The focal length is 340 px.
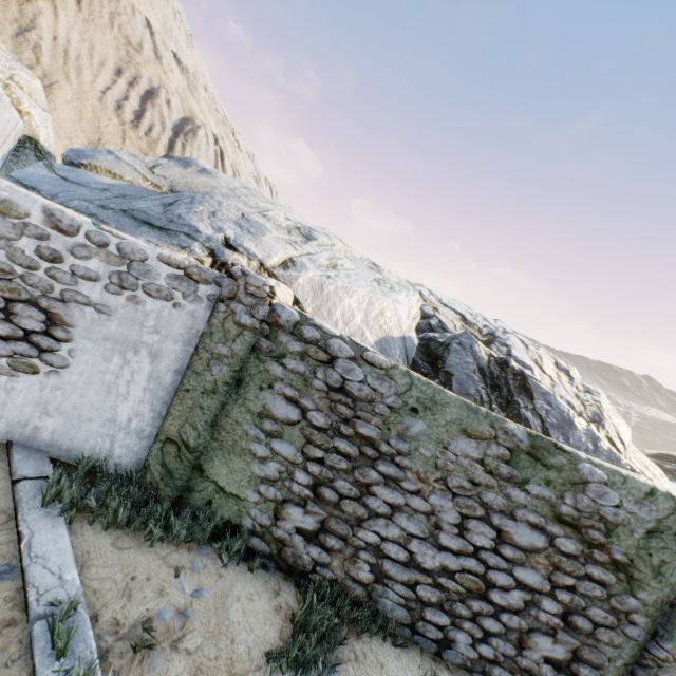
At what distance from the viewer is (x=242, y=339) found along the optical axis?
13.5ft

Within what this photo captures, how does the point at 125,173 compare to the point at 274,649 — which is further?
the point at 125,173

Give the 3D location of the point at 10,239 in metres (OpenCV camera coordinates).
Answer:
(-3.78, -1.14, 3.89)

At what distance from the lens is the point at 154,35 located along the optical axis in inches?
1428

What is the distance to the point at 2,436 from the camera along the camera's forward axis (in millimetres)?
4172

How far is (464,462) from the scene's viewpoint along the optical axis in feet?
13.1

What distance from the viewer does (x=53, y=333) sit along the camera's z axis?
409cm

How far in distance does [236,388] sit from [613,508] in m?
4.62

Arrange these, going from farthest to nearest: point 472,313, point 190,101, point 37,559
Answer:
point 190,101 > point 472,313 > point 37,559

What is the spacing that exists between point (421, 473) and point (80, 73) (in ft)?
115

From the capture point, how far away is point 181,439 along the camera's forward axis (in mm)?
4254

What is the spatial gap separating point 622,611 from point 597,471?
5.36ft

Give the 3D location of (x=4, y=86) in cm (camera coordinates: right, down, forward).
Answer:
(-807, -610, 819)

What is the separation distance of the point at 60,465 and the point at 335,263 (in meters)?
5.61

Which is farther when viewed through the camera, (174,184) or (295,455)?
(174,184)

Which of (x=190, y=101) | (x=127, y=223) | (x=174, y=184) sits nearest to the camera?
(x=127, y=223)

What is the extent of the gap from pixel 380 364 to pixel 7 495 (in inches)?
167

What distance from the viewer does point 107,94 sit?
2516 cm

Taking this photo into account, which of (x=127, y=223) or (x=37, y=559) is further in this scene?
(x=127, y=223)

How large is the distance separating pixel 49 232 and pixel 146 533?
12.0ft

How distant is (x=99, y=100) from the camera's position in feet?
80.5

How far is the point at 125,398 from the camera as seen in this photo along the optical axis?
4320mm

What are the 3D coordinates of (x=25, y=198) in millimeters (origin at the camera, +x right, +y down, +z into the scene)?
(-3577, -1604, 3873)
